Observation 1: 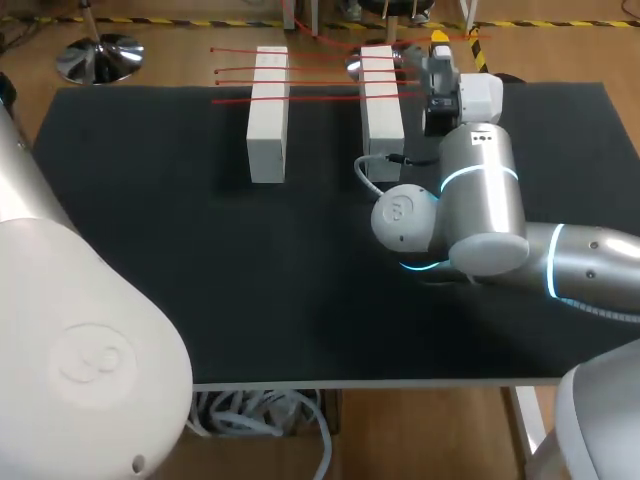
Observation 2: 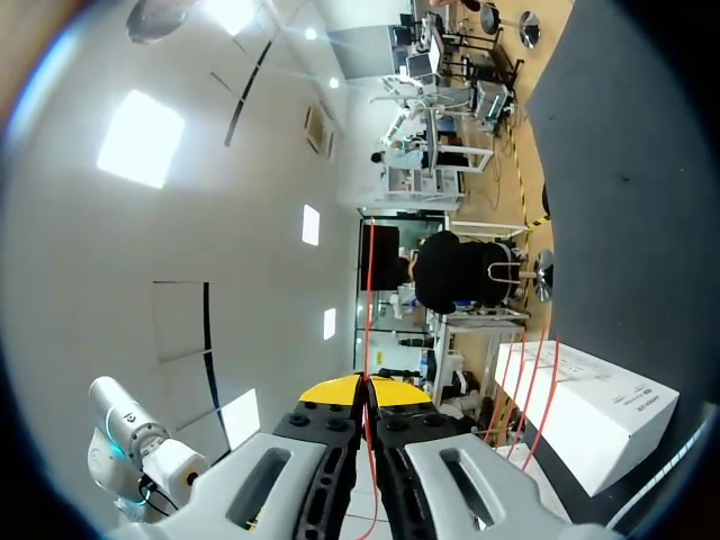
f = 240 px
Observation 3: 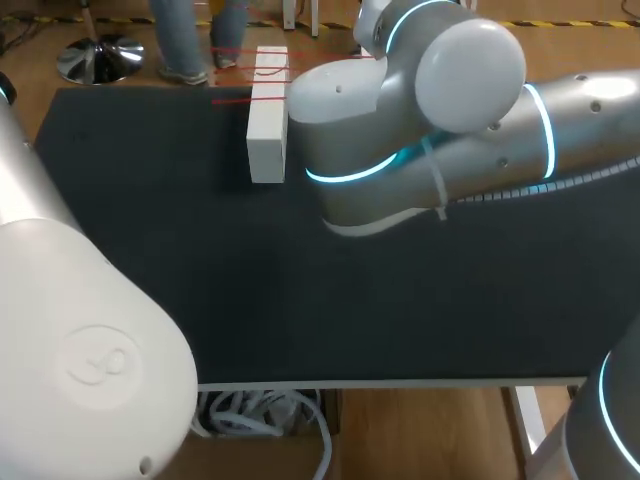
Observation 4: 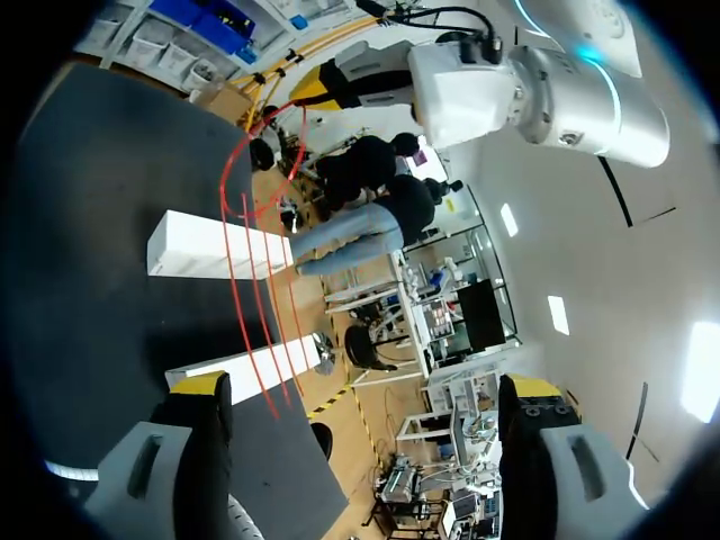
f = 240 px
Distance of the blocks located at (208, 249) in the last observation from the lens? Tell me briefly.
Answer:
0.30 metres from the camera.
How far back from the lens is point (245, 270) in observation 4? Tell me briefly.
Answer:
Roughly 0.43 metres.
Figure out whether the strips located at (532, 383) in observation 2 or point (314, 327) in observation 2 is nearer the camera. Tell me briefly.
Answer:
The strips located at (532, 383) in observation 2 is nearer the lens.
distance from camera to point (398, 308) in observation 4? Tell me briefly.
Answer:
Approximately 3.15 metres.
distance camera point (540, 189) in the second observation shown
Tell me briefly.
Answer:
The camera is 1.37 metres from point (540, 189) in the second observation shown.
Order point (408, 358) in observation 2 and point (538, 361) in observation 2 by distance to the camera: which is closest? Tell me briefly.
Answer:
It looks like point (538, 361) in observation 2 is nearer.
